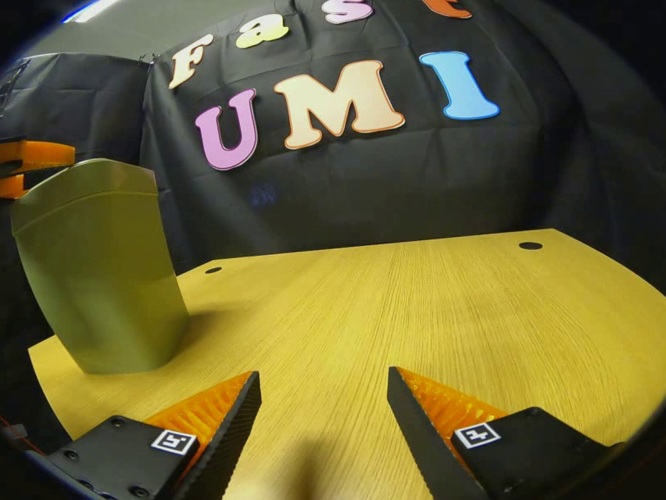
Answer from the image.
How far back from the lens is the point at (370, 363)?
224 mm.

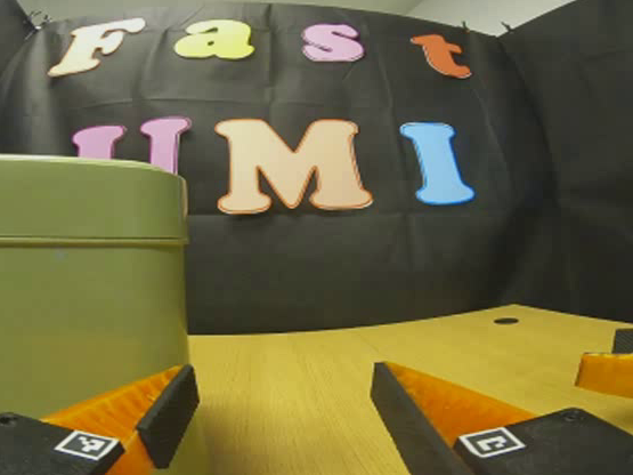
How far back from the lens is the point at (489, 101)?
958 mm.

